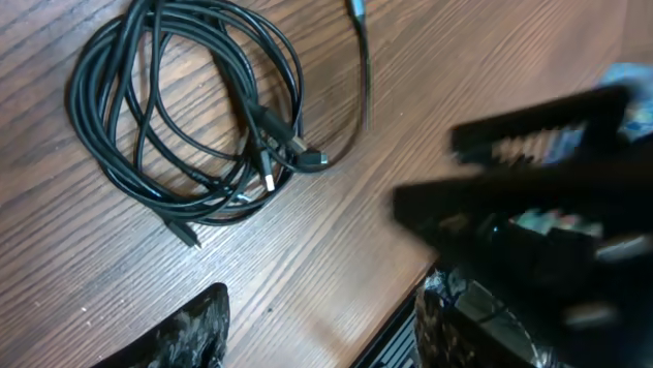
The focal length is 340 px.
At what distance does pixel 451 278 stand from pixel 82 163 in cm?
43.1

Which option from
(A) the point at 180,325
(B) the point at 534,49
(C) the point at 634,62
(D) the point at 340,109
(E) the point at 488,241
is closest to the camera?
(A) the point at 180,325

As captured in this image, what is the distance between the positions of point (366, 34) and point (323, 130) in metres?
0.083

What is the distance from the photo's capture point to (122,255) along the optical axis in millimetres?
203

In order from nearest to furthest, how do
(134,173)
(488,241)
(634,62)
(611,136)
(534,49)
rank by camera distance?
(488,241) < (611,136) < (134,173) < (534,49) < (634,62)

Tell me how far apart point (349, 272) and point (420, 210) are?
249mm

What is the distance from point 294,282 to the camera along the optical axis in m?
0.300

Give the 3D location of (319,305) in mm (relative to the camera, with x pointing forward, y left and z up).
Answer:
(330, 7, -120)

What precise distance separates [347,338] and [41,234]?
304mm

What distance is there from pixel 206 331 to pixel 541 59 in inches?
22.09

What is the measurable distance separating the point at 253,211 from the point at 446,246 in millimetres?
168

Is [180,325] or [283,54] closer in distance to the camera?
[180,325]

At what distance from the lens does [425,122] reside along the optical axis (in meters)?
0.350

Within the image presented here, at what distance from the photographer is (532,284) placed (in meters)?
0.098

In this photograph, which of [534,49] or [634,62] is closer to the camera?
[534,49]

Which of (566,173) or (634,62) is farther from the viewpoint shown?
(634,62)

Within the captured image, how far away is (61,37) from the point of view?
15.8 centimetres

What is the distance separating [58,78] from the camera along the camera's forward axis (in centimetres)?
16.1

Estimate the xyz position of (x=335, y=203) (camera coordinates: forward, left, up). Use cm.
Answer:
(30.3, -0.8, -1.7)

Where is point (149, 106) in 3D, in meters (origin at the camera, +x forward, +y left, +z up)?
(0.183, 0.097, 0.042)

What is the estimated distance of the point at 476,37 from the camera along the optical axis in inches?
14.28

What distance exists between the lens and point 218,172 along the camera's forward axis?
22.5cm

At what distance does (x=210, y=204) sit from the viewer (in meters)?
0.220
